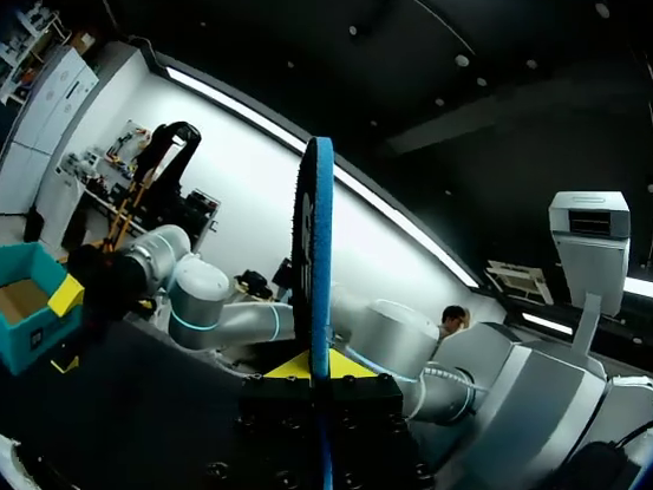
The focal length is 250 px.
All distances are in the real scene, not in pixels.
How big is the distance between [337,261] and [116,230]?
2.85 metres

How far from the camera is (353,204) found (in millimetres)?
3490

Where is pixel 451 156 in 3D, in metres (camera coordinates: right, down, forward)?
(1.527, -1.095, 2.649)

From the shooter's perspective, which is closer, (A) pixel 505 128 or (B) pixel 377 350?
(B) pixel 377 350

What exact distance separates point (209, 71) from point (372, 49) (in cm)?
194.7

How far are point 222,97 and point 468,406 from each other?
129.83 inches

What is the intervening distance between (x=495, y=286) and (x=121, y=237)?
559.0 centimetres

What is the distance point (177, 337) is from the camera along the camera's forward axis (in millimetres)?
387

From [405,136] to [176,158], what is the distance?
2.32m

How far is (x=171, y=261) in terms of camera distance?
37.9 cm

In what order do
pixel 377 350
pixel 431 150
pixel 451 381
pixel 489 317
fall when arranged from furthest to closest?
1. pixel 489 317
2. pixel 431 150
3. pixel 451 381
4. pixel 377 350

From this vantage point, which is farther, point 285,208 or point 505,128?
point 285,208

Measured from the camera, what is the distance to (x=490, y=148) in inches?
81.67

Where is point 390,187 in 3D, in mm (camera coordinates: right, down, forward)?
(863, -788, 3253)

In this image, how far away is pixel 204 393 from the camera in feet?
2.10

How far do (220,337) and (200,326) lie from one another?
5.8 cm

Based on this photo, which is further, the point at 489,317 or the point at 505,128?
the point at 489,317

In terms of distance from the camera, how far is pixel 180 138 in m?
1.91

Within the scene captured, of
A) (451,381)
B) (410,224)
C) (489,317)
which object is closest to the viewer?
(451,381)

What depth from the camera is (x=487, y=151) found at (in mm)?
2152

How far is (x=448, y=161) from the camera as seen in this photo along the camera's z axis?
108.69 inches

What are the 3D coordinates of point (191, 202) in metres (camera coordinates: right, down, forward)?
(-1.490, -0.485, 2.463)

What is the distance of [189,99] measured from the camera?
102.39 inches
